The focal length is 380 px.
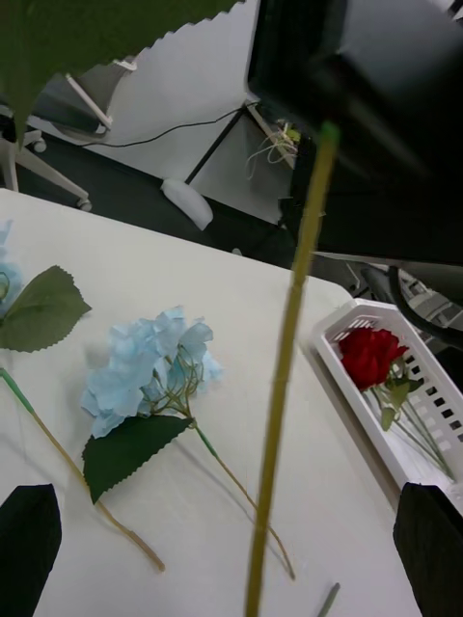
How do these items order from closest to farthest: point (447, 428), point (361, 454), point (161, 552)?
point (161, 552), point (361, 454), point (447, 428)

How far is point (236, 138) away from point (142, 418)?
225.5 centimetres

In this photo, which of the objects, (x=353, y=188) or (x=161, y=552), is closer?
(x=353, y=188)

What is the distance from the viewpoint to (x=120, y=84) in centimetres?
123.2

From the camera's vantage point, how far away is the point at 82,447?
0.312m

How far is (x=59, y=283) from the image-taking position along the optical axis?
35.4 centimetres

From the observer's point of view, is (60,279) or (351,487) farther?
(351,487)

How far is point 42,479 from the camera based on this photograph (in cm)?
27.8

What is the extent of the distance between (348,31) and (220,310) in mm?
520

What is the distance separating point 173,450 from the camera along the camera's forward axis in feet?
1.207

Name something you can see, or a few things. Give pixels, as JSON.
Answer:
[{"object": "stem", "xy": [284, 386]}]

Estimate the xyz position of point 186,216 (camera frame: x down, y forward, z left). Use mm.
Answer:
(-563, 2302, 261)

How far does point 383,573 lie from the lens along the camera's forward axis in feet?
1.480

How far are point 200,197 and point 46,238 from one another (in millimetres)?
2011

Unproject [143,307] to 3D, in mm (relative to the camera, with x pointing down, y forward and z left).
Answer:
(-2, 467, 106)

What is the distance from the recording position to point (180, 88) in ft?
6.191

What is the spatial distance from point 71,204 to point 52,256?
1385mm

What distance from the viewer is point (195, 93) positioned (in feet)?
6.346
